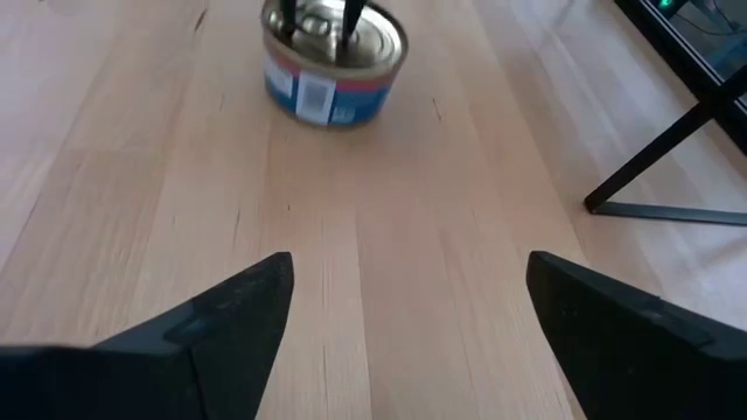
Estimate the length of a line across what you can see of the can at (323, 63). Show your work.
Real size ≈ 7.9 cm
Edges: (265, 63), (400, 63)
Size in the image = 400 - 265 = 135 px
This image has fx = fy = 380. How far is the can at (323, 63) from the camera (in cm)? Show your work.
Distance = focal length · real size / size in the image = 380 · 7.9 / 135 = 22.2 cm
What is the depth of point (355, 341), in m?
0.164
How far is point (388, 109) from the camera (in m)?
0.257
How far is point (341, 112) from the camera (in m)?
0.226
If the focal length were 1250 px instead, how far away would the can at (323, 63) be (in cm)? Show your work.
Distance = focal length · real size / size in the image = 1250 · 7.9 / 135 = 73.1 cm
